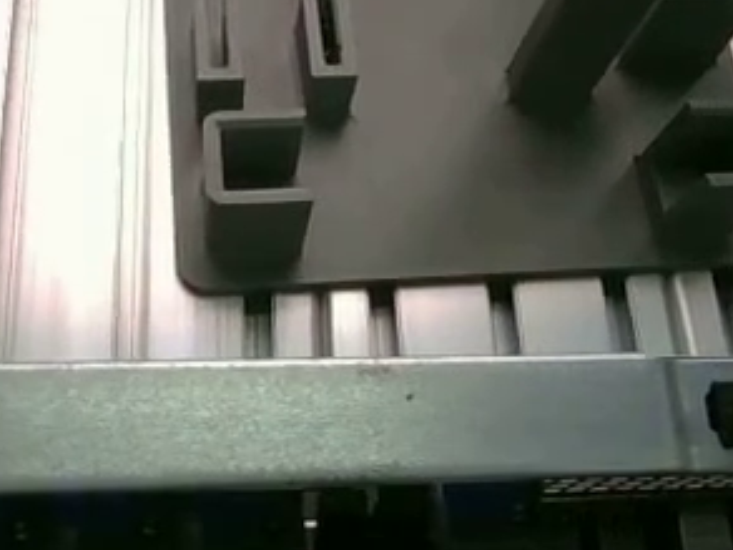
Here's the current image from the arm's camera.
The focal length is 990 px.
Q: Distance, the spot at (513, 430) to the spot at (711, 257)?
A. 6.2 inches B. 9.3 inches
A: B
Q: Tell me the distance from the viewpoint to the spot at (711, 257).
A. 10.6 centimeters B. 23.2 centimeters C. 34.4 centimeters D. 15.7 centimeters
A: C
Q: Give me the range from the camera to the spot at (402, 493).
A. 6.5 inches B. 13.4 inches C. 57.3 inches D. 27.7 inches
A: A
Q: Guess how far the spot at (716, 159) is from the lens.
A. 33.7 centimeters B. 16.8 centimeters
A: A
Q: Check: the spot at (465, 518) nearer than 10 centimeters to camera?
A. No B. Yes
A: A
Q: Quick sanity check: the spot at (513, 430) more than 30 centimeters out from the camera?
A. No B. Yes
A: A
